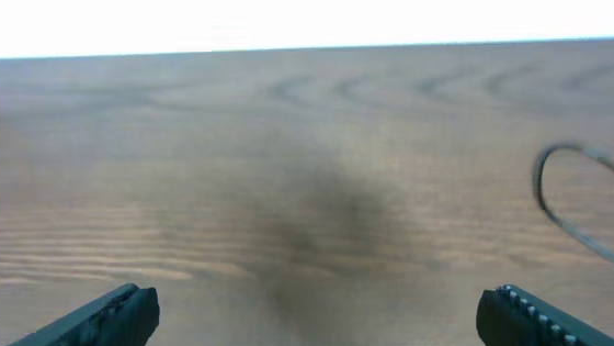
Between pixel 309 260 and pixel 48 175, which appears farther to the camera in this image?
pixel 48 175

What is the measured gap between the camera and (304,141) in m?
0.425

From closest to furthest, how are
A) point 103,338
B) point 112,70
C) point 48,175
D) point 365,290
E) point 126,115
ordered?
1. point 103,338
2. point 365,290
3. point 48,175
4. point 126,115
5. point 112,70

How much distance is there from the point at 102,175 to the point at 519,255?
450 millimetres

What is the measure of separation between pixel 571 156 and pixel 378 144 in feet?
0.721

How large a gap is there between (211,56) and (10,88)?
280 mm

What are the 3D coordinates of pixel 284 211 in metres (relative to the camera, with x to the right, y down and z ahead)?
(-0.023, 0.040, 0.372)

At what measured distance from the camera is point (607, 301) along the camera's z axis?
30.3 cm

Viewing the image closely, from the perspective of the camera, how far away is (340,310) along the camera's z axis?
31.3 cm

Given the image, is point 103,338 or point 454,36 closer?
point 103,338

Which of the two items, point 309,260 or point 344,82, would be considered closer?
point 309,260

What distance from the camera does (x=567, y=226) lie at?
345mm

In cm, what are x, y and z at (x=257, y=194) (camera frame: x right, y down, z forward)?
(-5.3, 2.4, 38.5)

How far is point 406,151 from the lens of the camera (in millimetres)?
408

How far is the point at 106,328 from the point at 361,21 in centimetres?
52.4

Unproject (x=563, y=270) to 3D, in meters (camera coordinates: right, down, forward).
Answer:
(0.240, 0.091, 0.320)

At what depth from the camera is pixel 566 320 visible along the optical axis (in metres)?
0.071

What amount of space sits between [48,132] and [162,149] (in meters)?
0.157

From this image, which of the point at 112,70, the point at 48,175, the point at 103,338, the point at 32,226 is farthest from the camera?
the point at 112,70

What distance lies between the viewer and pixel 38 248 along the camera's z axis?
363mm

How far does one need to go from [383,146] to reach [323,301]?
0.189m

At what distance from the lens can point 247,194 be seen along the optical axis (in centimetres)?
38.5

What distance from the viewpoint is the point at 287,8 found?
0.506 m
